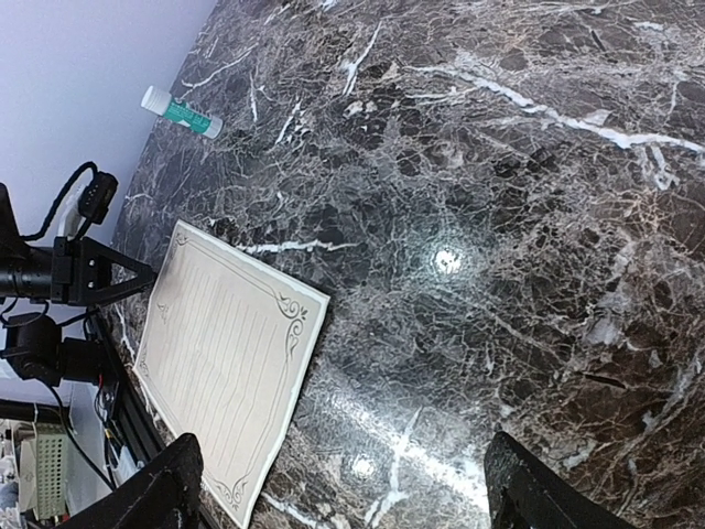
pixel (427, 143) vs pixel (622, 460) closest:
pixel (622, 460)
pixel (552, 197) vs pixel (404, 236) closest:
pixel (552, 197)
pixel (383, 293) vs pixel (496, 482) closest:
pixel (496, 482)
